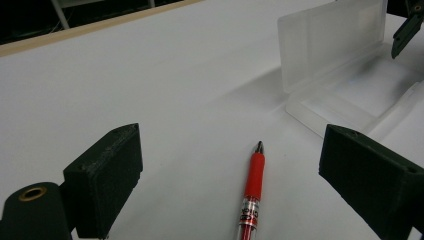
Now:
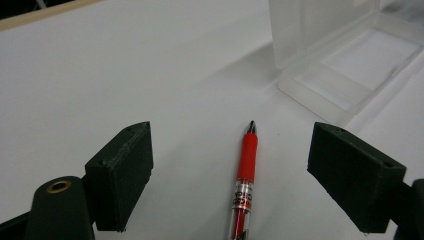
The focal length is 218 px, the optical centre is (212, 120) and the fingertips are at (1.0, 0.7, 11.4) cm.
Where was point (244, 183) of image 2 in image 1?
[251, 200]
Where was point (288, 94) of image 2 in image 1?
[295, 117]
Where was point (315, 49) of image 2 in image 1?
[322, 75]
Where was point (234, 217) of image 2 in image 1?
[241, 233]
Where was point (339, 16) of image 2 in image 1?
[345, 45]
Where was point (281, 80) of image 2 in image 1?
[288, 103]
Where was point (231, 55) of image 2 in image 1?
[240, 78]
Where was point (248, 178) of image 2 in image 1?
[255, 196]
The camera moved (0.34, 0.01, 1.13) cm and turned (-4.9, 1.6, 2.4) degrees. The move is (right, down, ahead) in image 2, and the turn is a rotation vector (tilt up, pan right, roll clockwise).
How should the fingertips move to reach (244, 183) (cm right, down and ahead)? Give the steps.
In image 1: (251, 200)
Lens distortion: small
Without the rotation = (251, 200) rotated by (4.9, -1.6, -2.4) degrees = (247, 178)
Shift in y = 178 - 183 = -5 px, too small to triangulate
Estimated depth: about 14.7 cm
Right of the camera = (x - centre x) * depth / focal length = (244 - 212) * 14.7 / 218 = 2.2 cm
Down from the camera = (y - centre y) * depth / focal length = (183 - 120) * 14.7 / 218 = 4.2 cm
Offset = (right, down, depth) - fingertips = (2.2, 4.2, 14.7) - (1.0, 0.7, 11.4) = (1.2, 3.5, 3.3) cm
Between the fingers? no
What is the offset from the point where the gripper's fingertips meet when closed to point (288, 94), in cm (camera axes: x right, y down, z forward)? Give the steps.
In image 1: (295, 117)
Lens distortion: small
Without the rotation = (295, 117) rotated by (4.9, -1.6, -2.4) degrees = (288, 95)
Shift in y = 95 - 94 = 1 px, too small to triangulate
Estimated depth: about 21.3 cm
Right of the camera = (x - centre x) * depth / focal length = (288 - 212) * 21.3 / 218 = 7.4 cm
Down from the camera = (y - centre y) * depth / focal length = (94 - 120) * 21.3 / 218 = -2.5 cm
Offset = (right, down, depth) - fingertips = (7.4, -2.5, 21.3) - (1.0, 0.7, 11.4) = (6.4, -3.2, 9.9) cm
Between the fingers? no
